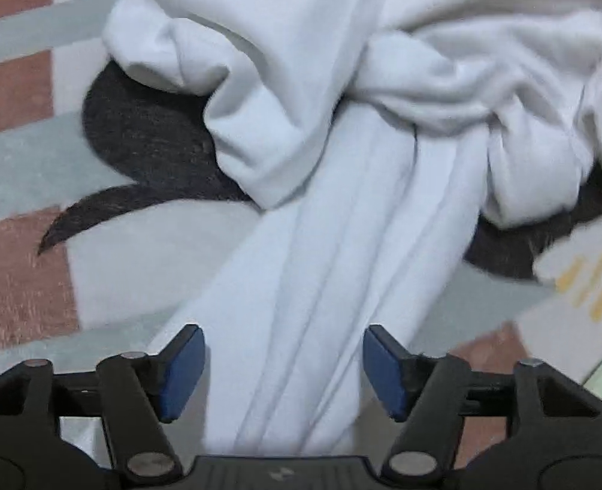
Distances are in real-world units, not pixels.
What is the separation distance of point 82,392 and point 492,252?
0.714 ft

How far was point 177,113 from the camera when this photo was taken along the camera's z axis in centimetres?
24.9

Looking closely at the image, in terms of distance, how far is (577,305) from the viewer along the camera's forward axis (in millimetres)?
233

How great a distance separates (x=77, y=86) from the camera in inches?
9.81

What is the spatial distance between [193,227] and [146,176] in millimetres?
41

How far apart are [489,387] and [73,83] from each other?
0.926 ft

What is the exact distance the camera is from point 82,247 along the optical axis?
0.201 m

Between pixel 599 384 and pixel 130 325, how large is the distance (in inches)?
9.91

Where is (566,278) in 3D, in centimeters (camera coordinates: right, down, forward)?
(16.4, 2.2, 24.0)

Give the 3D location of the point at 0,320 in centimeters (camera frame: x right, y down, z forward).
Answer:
(-14.2, 3.7, 17.6)

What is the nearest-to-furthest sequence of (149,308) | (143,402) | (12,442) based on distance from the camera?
(12,442), (143,402), (149,308)

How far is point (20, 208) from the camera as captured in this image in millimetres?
204

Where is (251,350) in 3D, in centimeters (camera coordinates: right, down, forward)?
(-1.9, 4.0, 16.8)

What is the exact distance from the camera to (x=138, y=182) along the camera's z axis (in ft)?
0.734

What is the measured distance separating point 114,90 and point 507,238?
25.4 cm

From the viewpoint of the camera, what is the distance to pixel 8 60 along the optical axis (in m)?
0.252

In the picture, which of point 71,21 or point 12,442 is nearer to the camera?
point 12,442

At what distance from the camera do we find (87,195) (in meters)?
0.215

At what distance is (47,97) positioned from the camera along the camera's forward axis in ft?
0.791

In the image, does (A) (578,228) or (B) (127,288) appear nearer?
(B) (127,288)

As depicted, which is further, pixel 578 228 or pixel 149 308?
pixel 578 228

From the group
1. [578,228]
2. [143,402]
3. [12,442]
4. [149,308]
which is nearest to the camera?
[12,442]
